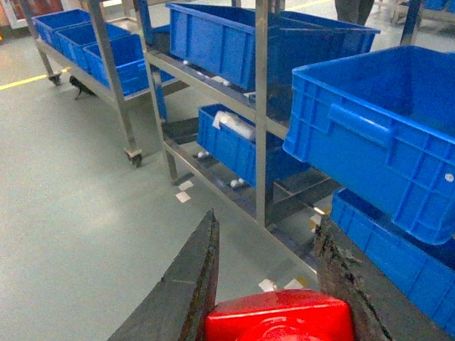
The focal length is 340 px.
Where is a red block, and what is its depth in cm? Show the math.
Pixel: (281, 318)
Opposite edges: (209, 314), (350, 314)
Span in pixels = 350 - 209 = 141 px
Real span ≈ 3.2 cm
Distance from the camera = focal length × real span / span in pixels = 340 × 3.2 / 141 = 7.7 cm
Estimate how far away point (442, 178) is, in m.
0.43
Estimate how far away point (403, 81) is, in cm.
85.1
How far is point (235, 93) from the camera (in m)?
0.95
